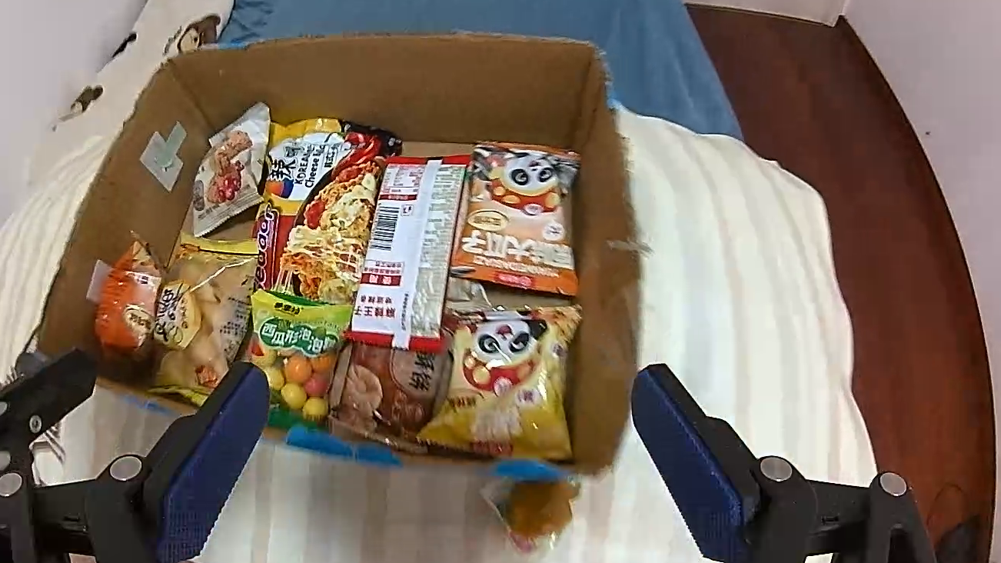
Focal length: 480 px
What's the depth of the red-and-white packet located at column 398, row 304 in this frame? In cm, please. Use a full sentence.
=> Relative to the camera, the red-and-white packet located at column 398, row 304 sits at a depth of 27.9 centimetres.
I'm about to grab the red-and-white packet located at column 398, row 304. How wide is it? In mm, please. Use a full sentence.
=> The width of the red-and-white packet located at column 398, row 304 is 53 millimetres.
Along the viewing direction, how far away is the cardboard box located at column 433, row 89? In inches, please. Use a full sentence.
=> From where the picture was taken, the cardboard box located at column 433, row 89 is about 13.1 inches away.
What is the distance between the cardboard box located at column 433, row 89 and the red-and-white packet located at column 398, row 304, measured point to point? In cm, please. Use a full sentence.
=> The segment joining the cardboard box located at column 433, row 89 and the red-and-white packet located at column 398, row 304 has a length of 15.7 centimetres.
